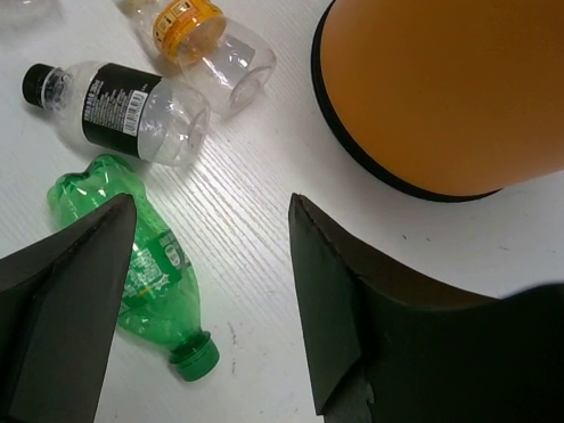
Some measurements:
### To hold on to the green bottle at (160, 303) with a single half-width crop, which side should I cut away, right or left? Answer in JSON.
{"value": "right"}

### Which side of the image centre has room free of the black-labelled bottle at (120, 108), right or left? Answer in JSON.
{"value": "right"}

